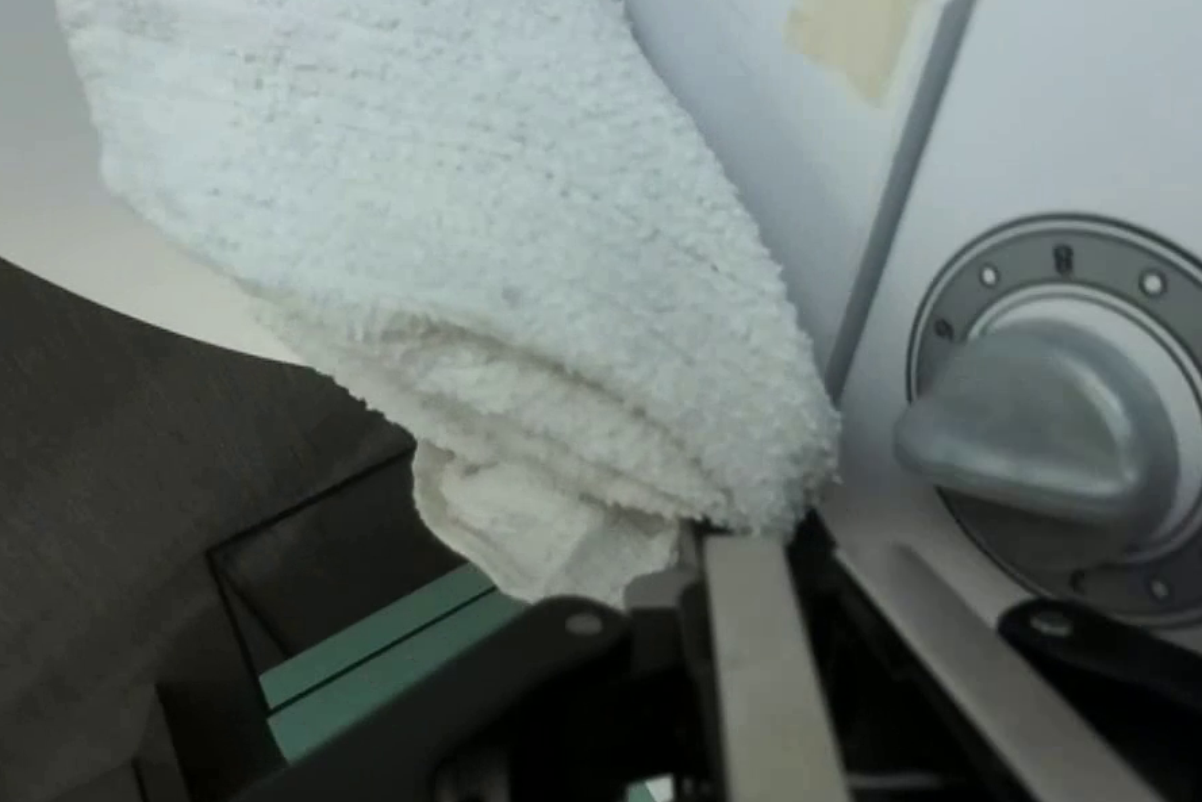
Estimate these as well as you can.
From the viewpoint of this photo, the grey knob is five inches away.
